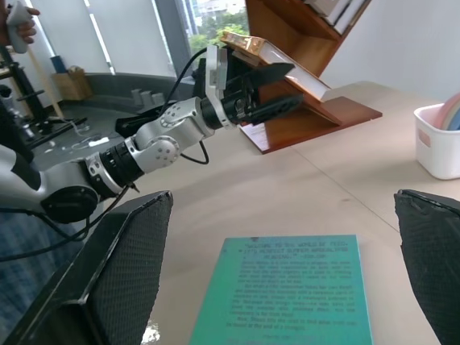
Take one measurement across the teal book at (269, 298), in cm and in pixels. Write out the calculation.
Physical size ≈ 15.2 cm
Edges: (205, 298), (365, 298)
Size in the image = 365 − 205 = 160 px
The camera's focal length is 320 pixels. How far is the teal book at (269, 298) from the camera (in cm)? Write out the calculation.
Depth = focal length × physical size ÷ size in the image = 320 × 15.2 ÷ 160 = 30.4 cm
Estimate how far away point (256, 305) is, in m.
0.30
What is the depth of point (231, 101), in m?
0.41
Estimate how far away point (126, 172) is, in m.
0.41
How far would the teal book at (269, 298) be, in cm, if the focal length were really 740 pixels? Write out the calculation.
Depth = focal length × physical size ÷ size in the image = 740 × 15.2 ÷ 160 = 70.3 cm
